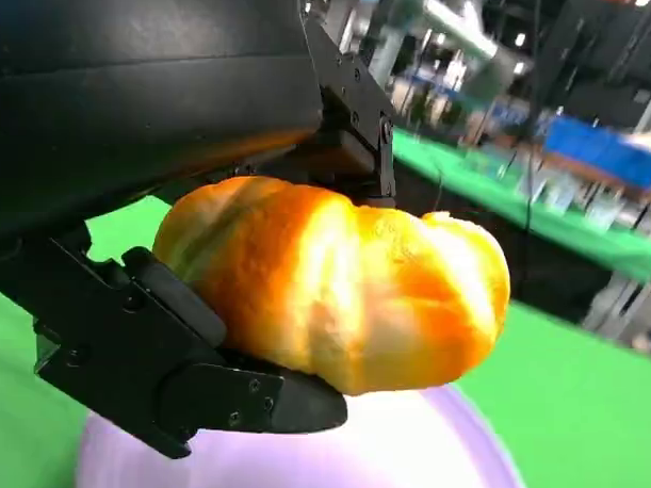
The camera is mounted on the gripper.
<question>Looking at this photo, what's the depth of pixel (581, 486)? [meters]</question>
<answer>Estimated at 0.246 m.</answer>
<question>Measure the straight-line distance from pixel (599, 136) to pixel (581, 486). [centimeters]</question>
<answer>I get 79.5 cm.</answer>
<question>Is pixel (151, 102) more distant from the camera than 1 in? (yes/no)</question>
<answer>Yes.</answer>
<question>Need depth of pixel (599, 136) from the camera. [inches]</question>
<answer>32.7 in or so.</answer>
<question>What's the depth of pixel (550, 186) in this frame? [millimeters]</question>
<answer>809 mm from the camera.</answer>
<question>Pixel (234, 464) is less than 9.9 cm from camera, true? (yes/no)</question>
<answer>No.</answer>
